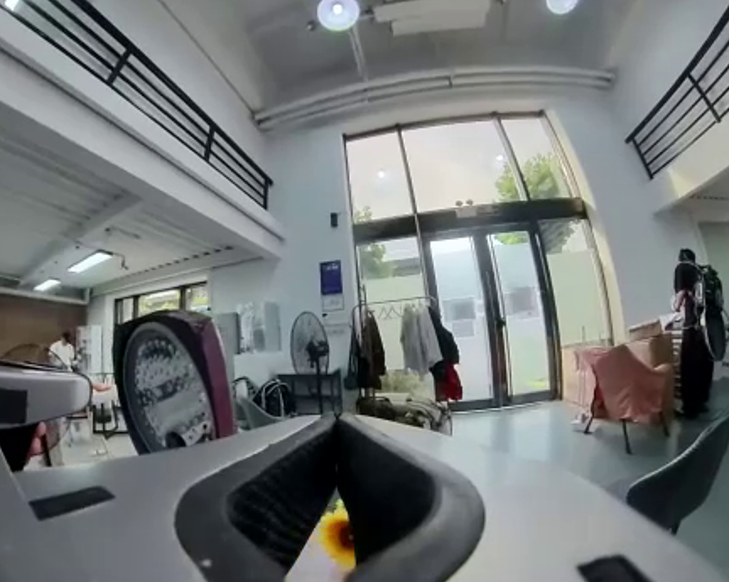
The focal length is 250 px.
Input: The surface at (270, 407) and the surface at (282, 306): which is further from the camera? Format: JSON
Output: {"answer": "surface at (282, 306)"}
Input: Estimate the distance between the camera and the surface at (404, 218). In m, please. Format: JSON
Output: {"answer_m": 3.52}
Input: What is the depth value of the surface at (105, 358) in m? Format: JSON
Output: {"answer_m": 3.84}
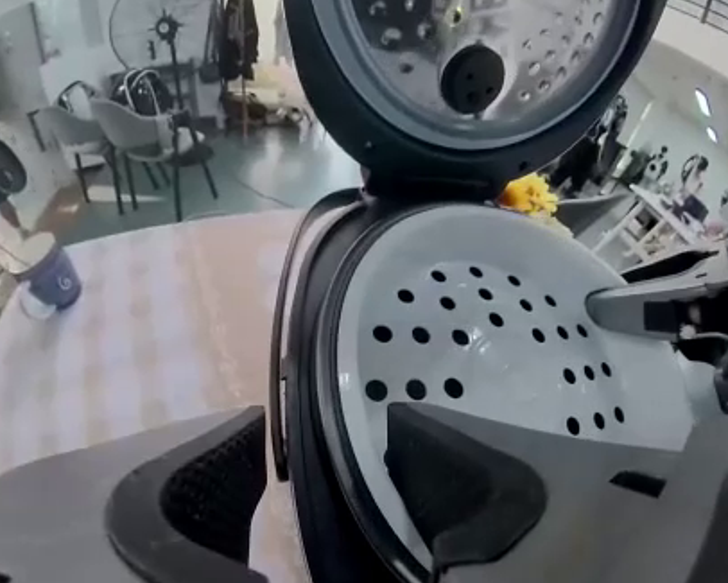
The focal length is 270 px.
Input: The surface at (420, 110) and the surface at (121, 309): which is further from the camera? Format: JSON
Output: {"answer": "surface at (121, 309)"}
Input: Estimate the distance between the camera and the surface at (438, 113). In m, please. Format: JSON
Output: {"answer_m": 0.15}
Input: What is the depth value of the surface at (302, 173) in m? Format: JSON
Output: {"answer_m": 1.93}
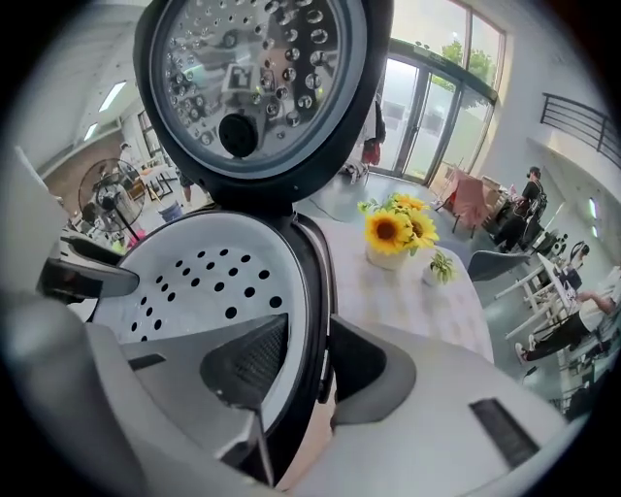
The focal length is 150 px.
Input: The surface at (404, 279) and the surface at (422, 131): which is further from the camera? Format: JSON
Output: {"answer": "surface at (422, 131)"}
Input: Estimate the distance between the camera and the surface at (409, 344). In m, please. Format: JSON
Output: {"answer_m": 0.22}
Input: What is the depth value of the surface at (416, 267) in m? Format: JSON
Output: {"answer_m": 0.34}
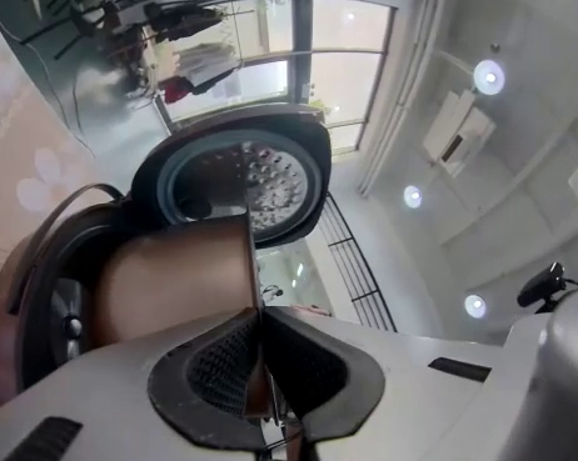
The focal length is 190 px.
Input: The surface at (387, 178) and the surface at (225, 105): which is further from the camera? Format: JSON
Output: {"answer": "surface at (387, 178)"}
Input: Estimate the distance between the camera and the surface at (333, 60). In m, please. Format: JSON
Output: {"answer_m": 2.65}
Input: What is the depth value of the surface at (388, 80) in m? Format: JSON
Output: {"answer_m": 3.10}
